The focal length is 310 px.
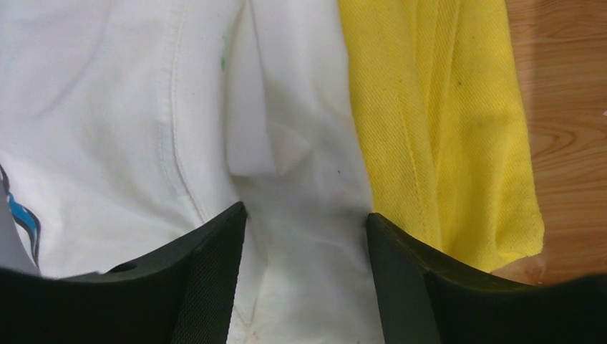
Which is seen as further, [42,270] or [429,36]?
[42,270]

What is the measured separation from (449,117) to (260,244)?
0.12 metres

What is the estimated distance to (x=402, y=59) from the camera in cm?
13.3

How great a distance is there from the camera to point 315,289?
0.481ft

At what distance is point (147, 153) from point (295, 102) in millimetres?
68

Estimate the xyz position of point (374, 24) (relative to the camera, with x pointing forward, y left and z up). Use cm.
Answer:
(13.0, -2.7, 6.4)

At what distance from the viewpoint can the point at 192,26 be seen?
12.4 centimetres

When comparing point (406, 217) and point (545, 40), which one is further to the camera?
point (545, 40)

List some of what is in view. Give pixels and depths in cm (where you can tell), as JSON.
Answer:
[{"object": "white garment", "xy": [107, 108], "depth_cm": 13.4}, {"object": "yellow garment", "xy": [429, 108]}]

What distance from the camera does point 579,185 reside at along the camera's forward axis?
0.20 metres

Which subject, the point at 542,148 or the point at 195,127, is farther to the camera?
the point at 542,148

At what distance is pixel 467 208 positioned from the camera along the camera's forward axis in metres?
0.16

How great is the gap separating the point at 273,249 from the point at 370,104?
0.263ft

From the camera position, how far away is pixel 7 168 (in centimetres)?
15.4

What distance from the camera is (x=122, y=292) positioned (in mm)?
52

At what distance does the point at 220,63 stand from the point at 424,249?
0.10 m

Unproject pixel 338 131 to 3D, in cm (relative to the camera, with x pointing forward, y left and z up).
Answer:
(12.8, -1.2, 1.8)

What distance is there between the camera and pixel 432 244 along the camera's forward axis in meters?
0.14
